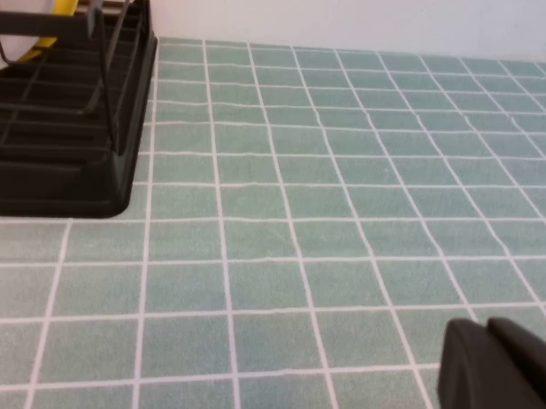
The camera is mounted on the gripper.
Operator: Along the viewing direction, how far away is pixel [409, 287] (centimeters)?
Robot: It's roughly 32.7 cm from the lens.
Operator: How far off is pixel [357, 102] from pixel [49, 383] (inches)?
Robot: About 13.8 in, straight-line.
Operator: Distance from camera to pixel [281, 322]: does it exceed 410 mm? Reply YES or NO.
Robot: NO
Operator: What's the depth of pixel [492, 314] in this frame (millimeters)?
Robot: It's 319 mm away.
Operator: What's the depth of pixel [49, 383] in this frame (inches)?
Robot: 9.9 in, roughly.
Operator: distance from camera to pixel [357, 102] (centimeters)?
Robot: Roughly 49.1 cm from the viewpoint.
